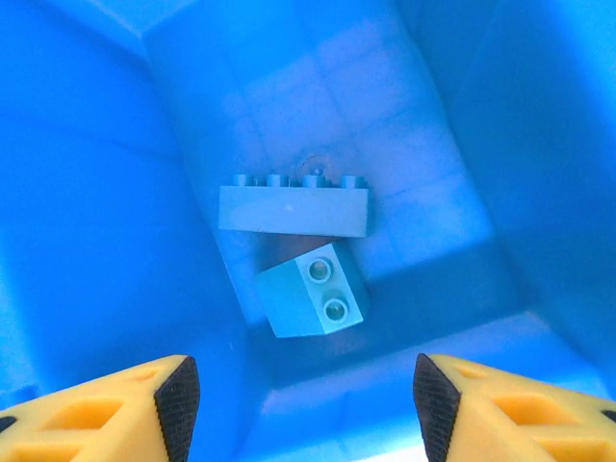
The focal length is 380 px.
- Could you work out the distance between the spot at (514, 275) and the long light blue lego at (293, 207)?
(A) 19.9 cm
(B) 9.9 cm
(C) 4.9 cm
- (B) 9.9 cm
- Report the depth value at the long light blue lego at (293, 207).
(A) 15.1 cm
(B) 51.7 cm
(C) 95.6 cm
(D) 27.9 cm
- (A) 15.1 cm
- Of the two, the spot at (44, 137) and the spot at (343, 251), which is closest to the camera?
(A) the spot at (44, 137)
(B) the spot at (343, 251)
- (A) the spot at (44, 137)
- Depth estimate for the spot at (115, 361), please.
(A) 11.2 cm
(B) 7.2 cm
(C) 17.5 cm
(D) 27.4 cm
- (A) 11.2 cm
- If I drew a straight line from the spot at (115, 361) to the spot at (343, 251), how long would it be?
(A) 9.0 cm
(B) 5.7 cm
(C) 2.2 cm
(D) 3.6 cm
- (A) 9.0 cm
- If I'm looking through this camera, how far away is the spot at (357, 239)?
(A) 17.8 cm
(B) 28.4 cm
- (A) 17.8 cm
